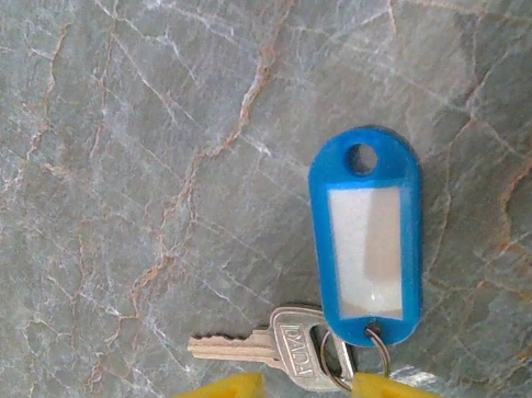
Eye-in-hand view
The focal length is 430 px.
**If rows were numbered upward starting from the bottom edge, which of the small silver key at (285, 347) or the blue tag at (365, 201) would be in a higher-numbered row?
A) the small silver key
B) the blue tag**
B

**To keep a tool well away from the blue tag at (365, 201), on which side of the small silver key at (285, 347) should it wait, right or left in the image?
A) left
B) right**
A

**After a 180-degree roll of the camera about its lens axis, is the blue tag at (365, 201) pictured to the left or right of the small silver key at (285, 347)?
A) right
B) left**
B

